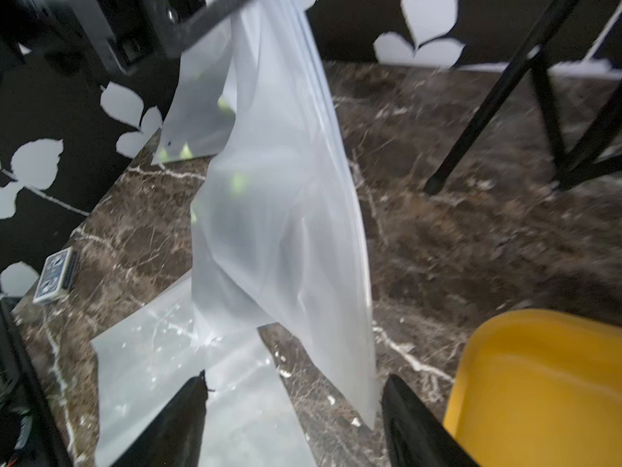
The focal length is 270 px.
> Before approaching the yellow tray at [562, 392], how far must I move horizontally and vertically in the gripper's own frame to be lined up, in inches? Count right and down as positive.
[8.5, 4.3]
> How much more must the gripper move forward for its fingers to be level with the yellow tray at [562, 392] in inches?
3.0
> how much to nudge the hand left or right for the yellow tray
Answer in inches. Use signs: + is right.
8.5
